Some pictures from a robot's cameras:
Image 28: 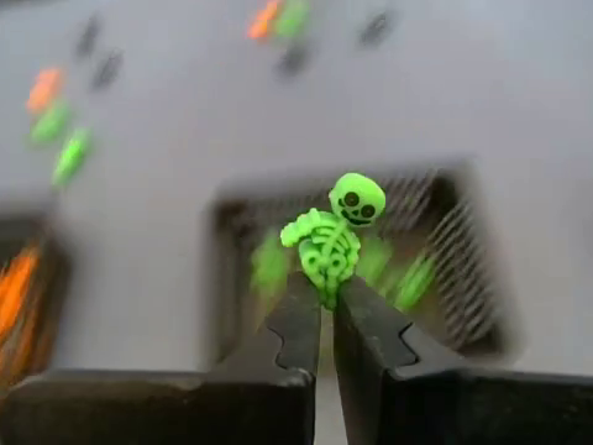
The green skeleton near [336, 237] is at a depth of 10 centimetres.
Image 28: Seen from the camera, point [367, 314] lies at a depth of 8 centimetres.
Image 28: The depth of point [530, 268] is 27 centimetres.
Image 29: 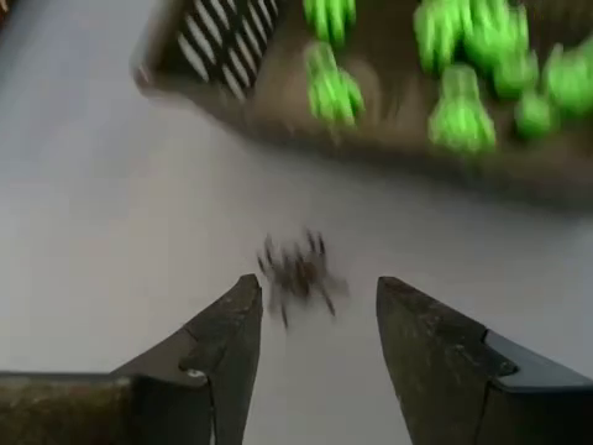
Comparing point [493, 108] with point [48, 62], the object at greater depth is point [48, 62].
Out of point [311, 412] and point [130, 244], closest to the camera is point [311, 412].
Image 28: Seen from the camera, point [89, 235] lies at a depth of 31 centimetres.
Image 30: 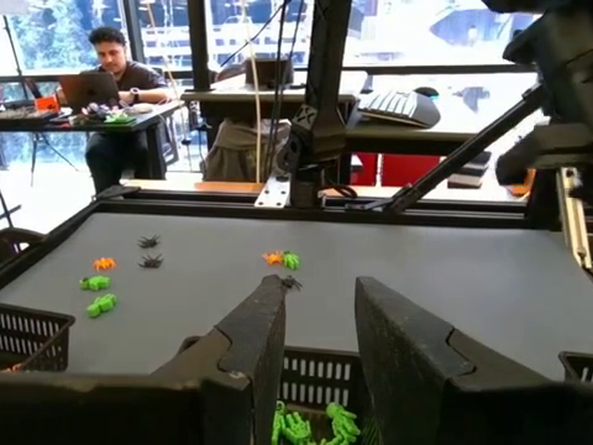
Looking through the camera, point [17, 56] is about 303 centimetres away.
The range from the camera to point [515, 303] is 47 centimetres.
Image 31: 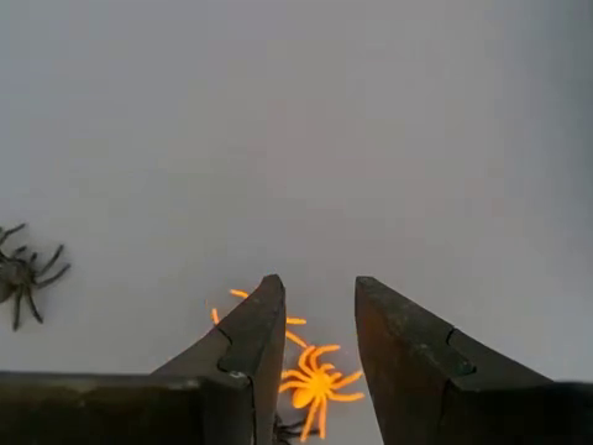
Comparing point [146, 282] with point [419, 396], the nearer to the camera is point [419, 396].
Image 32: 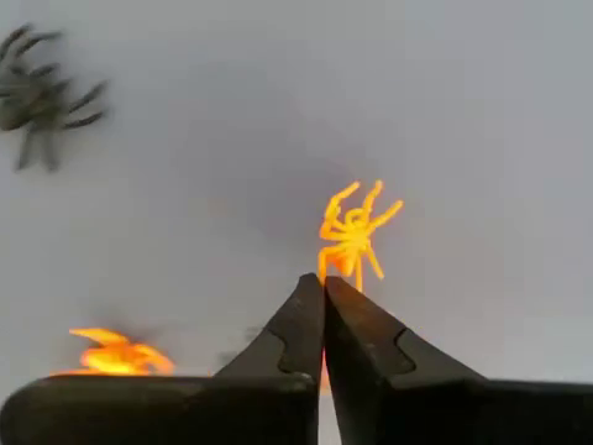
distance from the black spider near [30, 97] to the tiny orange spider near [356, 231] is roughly 9 centimetres
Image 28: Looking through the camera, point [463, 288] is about 23 centimetres away.
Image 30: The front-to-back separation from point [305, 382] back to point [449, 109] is 92 centimetres.
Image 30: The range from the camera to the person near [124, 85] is 238 centimetres.
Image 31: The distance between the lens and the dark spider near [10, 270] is 13 centimetres.
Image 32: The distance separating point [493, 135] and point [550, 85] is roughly 2 centimetres.
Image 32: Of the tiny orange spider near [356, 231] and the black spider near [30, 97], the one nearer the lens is the black spider.
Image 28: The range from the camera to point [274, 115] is 34 centimetres.
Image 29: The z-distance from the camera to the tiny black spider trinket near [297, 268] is 15 centimetres.
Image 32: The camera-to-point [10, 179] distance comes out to 10 centimetres.
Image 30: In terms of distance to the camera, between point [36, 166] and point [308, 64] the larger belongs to point [36, 166].
